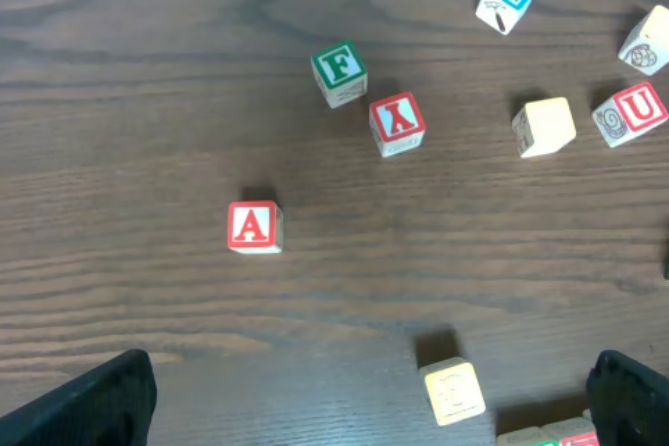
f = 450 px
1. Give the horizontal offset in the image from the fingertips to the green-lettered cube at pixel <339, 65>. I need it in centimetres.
Left 2.0 centimetres.
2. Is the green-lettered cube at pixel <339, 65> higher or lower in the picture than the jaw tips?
Higher.
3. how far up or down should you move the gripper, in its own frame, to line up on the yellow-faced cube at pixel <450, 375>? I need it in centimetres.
Down 13.4 centimetres.
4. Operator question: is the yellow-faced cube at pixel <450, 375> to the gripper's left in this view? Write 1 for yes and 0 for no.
0
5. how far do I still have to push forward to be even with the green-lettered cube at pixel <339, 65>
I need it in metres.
0.255 metres.
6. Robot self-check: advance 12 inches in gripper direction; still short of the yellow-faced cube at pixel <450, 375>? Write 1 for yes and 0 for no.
0
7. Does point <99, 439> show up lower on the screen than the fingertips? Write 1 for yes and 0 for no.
1.
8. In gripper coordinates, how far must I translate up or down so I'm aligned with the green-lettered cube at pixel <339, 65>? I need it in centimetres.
Up 2.9 centimetres.
